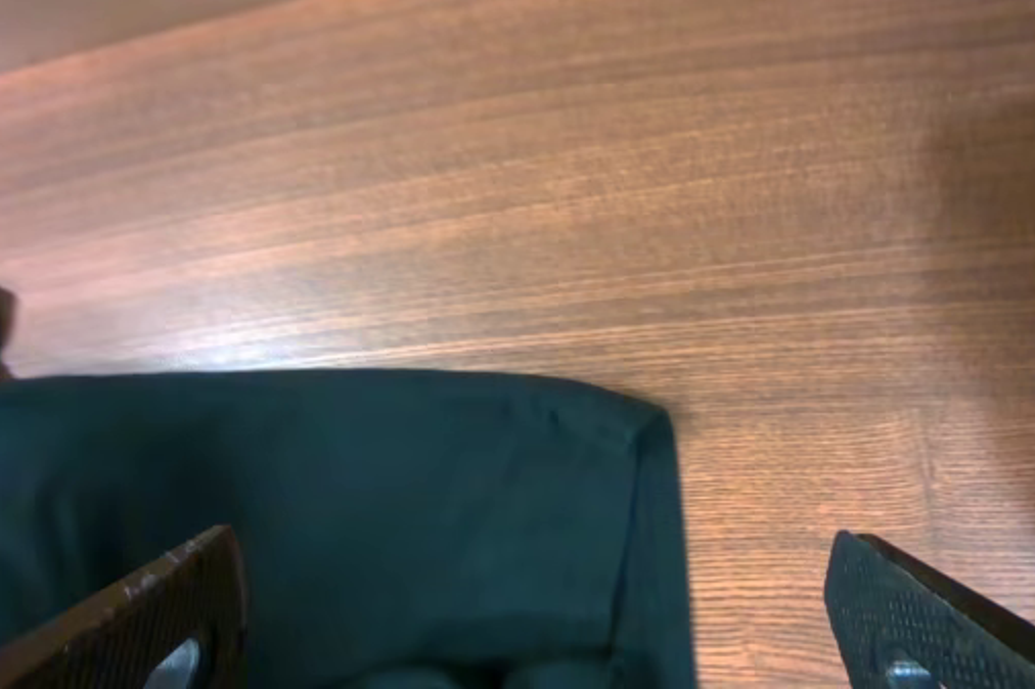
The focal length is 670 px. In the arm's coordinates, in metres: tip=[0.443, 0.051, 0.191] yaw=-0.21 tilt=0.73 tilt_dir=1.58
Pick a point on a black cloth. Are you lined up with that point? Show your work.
Black cloth: pixel (446, 503)
Spot straight below the gripper: (642, 529)
Offset right in the image ≈ -0.088 m
Offset up in the image ≈ 0.010 m
Image right, in the arm's axes = (cos(yaw), sin(yaw)) = (cos(-0.21), sin(-0.21)) = (0.978, -0.208)
Image up, in the arm's axes = (-sin(yaw), cos(yaw)) = (0.208, 0.978)
Move = offset right × image right + offset up × image up = -0.088 × (0.978, -0.208) + 0.010 × (0.208, 0.978) = (-0.084, 0.028) m
Target = tip + move = (0.443, 0.051) + (-0.084, 0.028) = (0.359, 0.079) m
Distance to move = √((-0.084)² + 0.028²) = 0.089 m
Lined up (within 0.02 m)? 0.089 ≥ 0.02, so no
